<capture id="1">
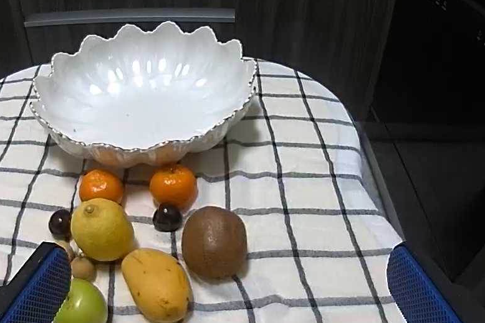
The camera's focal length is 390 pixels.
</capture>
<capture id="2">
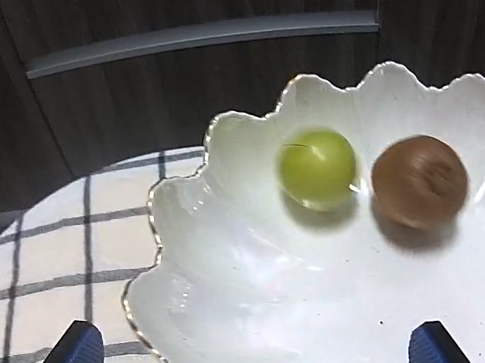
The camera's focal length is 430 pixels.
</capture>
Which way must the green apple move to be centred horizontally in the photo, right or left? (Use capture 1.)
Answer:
right
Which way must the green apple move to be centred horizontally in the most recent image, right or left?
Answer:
left
